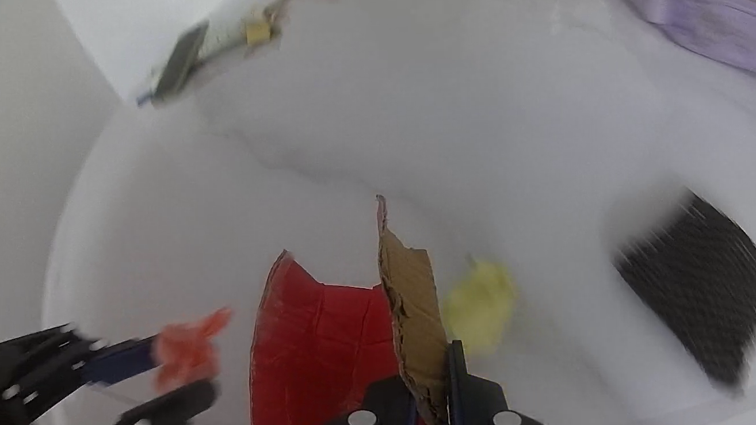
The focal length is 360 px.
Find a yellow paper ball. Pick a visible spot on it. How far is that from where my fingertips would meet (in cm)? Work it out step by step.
Where the fingertips would meet: pixel (434, 363), depth: about 12.9 cm
Yellow paper ball: pixel (483, 307), depth: about 20.0 cm
Ahead = object depth - fingertip depth = 20.0 - 12.9 = 7.1 cm
Right of the fingertips: about 2.9 cm
Down from the fingertips: about -1.2 cm
Distance = sqrt(ahead^2 + right^2 + down^2) = sqrt(7.1^2 + 2.9^2 + (-1.2)^2) = 7.8 cm
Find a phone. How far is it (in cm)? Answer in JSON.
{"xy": [181, 57], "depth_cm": 39.8}
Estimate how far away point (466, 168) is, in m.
0.267
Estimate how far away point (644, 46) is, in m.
0.334
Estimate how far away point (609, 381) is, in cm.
19.1
